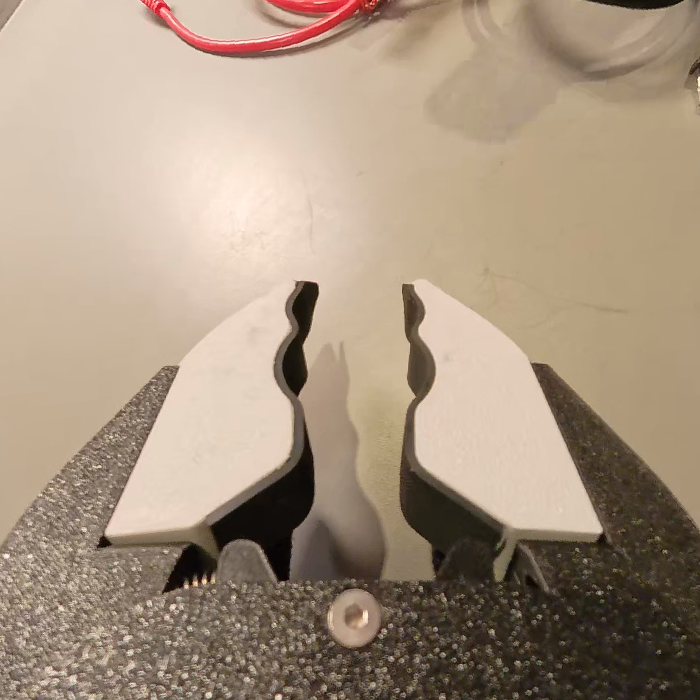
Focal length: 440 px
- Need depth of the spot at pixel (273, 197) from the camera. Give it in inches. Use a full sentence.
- In camera coordinates, the spot at pixel (273, 197) has a depth of 8.0 inches.
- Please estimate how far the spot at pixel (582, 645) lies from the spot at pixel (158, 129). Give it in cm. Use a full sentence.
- The distance of the spot at pixel (582, 645) from the spot at pixel (158, 129) is about 27.6 centimetres.
